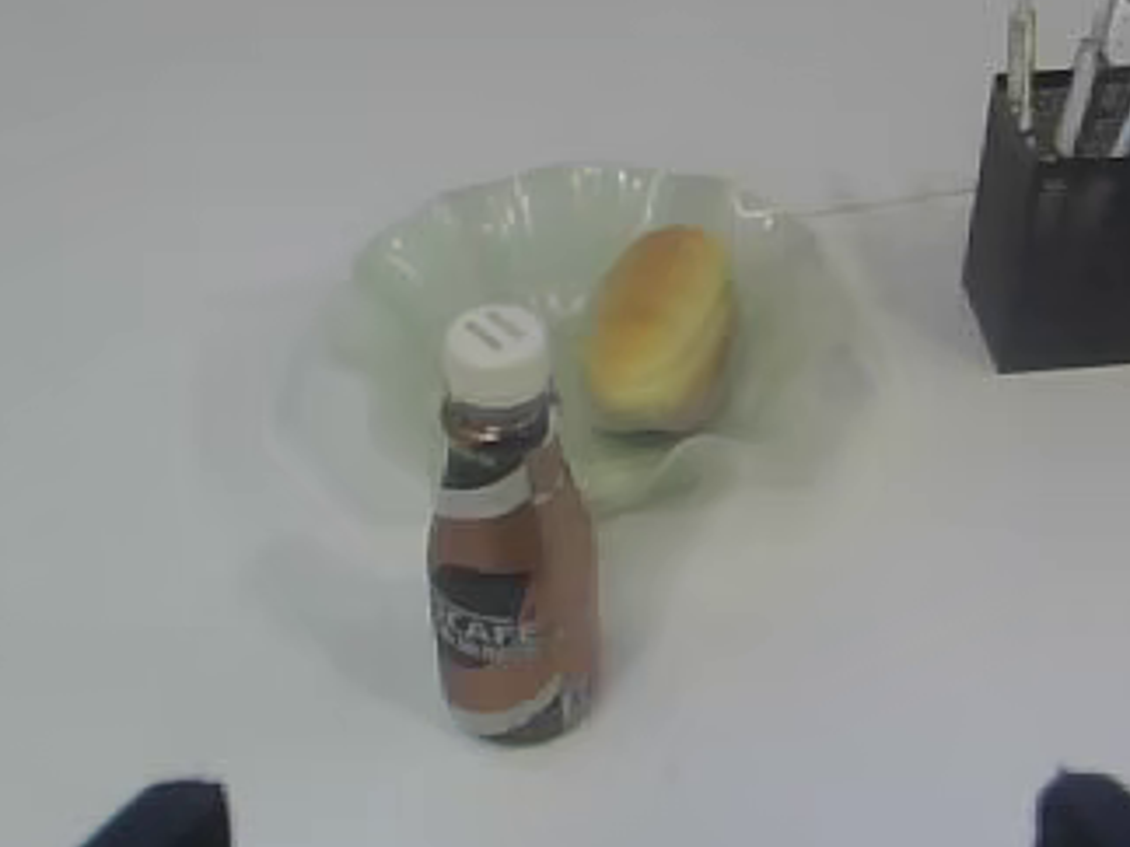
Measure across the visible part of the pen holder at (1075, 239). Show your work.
Actual size ≈ 12.5 cm
Edges: (1060, 364), (1106, 73)
Size in pixels = sqrt((1106 - 1060)^2 + (364 - 73)^2) = 295 px
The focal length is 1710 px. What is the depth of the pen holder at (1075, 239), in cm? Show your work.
Distance from the camera = focal length * actual size / size in pixels = 1710 * 12.5 / 295 = 72.5 cm
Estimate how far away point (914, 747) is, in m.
0.61
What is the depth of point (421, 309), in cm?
75.8
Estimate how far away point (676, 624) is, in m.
0.65
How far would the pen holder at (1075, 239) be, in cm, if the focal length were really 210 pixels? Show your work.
Distance from the camera = focal length * actual size / size in pixels = 210 * 12.5 / 295 = 8.9 cm
